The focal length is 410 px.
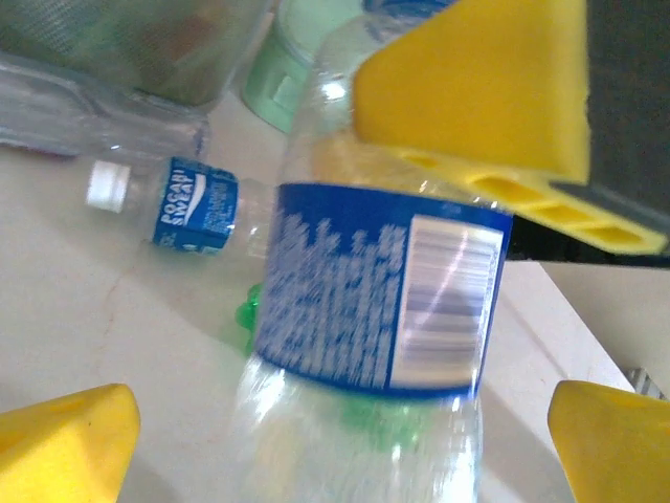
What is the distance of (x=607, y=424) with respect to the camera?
7.3cm

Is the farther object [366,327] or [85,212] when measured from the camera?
[85,212]

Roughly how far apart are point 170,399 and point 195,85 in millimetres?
250

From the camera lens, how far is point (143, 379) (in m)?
0.247

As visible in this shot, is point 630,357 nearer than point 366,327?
No

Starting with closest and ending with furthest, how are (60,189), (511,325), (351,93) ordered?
(351,93)
(60,189)
(511,325)

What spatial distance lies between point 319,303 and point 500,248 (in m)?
0.039

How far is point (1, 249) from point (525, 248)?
0.283 m

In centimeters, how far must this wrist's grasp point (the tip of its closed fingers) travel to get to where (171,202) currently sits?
20.5

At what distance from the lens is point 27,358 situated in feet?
0.727

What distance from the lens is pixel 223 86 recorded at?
38.3 centimetres

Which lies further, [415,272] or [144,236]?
[144,236]

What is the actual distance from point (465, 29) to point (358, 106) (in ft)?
0.067

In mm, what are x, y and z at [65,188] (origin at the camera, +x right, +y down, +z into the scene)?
(-187, -44, 283)

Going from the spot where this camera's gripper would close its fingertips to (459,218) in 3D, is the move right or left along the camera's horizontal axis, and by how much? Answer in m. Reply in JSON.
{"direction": "right", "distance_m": 0.022}

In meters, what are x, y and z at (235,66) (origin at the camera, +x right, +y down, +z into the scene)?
(-0.091, -0.167, 0.371)

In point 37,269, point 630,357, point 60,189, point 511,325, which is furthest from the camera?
point 630,357

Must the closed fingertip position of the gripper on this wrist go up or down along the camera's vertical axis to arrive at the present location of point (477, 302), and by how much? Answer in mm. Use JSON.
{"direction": "up", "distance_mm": 25}

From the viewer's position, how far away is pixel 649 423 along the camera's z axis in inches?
2.68

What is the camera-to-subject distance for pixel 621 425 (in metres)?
0.070

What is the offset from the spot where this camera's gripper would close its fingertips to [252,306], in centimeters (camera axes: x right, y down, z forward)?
(-5.6, 0.2, 18.0)

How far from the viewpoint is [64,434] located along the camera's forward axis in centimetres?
7.3

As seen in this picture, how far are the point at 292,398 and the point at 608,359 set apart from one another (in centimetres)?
63.2

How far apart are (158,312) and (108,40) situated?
0.623ft

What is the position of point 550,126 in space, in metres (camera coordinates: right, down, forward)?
(0.030, -0.017, 0.057)

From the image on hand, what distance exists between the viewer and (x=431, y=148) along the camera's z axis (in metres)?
0.066

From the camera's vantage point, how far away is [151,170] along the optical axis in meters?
0.272
